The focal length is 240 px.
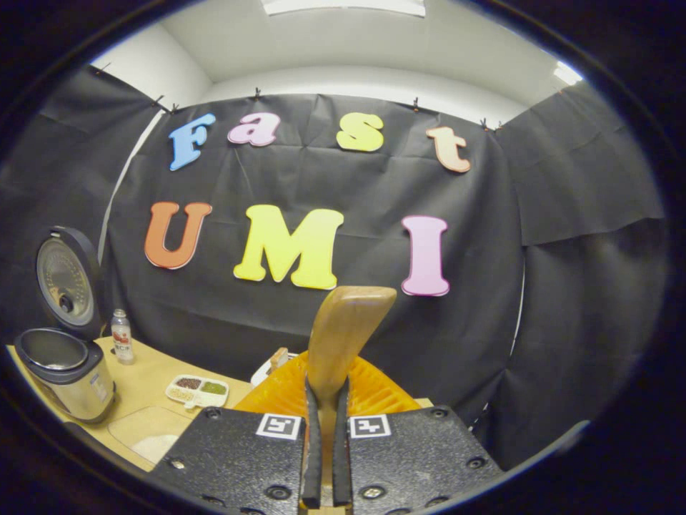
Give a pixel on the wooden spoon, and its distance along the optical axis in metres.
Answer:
(341, 335), 0.091 metres

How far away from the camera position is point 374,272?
29.40 inches

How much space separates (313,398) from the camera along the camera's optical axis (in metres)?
0.08

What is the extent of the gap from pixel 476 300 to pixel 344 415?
2.703 ft

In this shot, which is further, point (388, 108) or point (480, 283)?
point (388, 108)

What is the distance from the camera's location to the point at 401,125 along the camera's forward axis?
3.020 ft

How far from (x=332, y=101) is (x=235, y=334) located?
1.25m

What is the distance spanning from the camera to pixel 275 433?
50 millimetres

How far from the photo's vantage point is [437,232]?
777 millimetres

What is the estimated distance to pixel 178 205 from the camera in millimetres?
736

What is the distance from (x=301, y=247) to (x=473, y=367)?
82.4 cm

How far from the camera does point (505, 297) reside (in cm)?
72.3

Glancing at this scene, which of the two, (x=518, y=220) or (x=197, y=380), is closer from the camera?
(x=197, y=380)

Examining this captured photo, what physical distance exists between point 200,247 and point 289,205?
1.243 feet

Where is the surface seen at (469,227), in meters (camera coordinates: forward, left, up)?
(0.787, -0.489, 0.130)

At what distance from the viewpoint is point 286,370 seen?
4.31 inches

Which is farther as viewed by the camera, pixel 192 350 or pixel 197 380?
pixel 192 350

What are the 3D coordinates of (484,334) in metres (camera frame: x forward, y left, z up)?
(0.699, -0.536, -0.318)
